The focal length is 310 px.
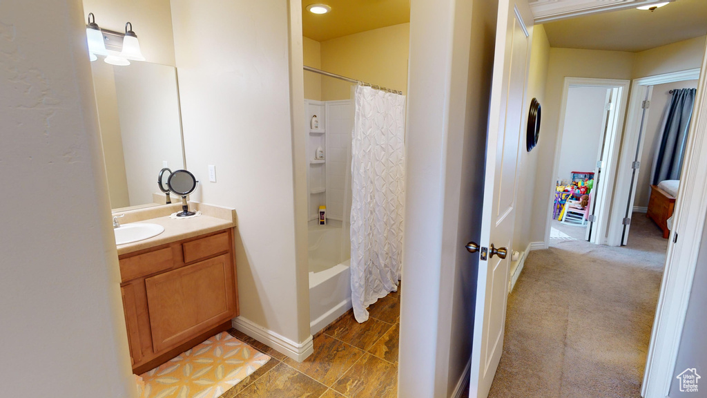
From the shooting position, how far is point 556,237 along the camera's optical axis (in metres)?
4.32

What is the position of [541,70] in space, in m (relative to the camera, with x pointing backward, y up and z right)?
(-3.02, 1.25, 1.83)

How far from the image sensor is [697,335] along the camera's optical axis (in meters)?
1.34

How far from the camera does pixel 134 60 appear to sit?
1.99m

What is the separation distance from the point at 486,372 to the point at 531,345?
83 cm

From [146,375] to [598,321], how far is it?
3.10 meters

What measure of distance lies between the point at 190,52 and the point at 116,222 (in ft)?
3.87

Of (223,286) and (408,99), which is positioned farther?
(223,286)

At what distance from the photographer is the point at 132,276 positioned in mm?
1617

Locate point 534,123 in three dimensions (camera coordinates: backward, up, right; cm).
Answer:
(-243, 59, 142)

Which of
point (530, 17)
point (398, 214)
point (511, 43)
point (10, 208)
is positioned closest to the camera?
point (10, 208)

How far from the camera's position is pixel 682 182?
1.41 meters

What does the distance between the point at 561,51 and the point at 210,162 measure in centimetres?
387

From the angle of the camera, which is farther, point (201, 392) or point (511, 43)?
point (201, 392)

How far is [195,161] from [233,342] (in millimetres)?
1275

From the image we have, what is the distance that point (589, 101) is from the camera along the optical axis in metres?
5.57

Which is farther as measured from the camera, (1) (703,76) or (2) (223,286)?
(2) (223,286)

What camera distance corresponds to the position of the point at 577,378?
70.4 inches

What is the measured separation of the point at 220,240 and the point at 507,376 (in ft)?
6.30

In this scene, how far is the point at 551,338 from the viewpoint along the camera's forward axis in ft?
7.03

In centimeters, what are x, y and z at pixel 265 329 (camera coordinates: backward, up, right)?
(-208, -88, -59)

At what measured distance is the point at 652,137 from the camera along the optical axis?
5.27 m

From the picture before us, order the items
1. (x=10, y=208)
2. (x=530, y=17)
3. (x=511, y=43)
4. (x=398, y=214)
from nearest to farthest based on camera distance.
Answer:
(x=10, y=208)
(x=511, y=43)
(x=530, y=17)
(x=398, y=214)
